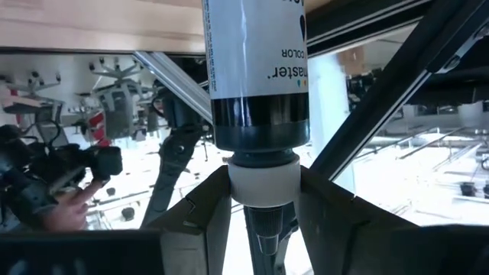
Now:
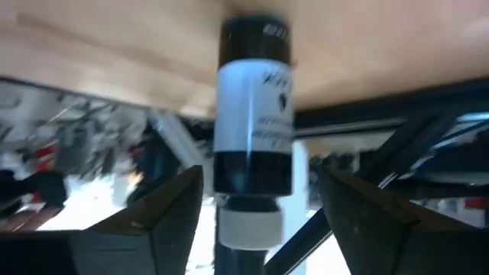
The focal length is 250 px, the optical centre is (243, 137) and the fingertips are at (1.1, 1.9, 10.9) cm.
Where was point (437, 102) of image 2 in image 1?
out of view
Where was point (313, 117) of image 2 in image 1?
[320, 18]
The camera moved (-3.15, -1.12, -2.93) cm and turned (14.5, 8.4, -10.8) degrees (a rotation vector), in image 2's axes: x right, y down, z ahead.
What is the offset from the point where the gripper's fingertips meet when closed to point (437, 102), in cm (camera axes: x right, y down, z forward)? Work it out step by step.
In image 1: out of view, so can't triangulate
Depth by eye ≈ 17.4 cm
Right of the camera ≈ 13.7 cm
Down from the camera ≈ -2.4 cm
Offset = (right, down, depth) − fingertips = (13.7, -2.4, 17.4) − (1.1, 1.9, 10.9) = (12.6, -4.3, 6.5) cm
Between the fingers? no
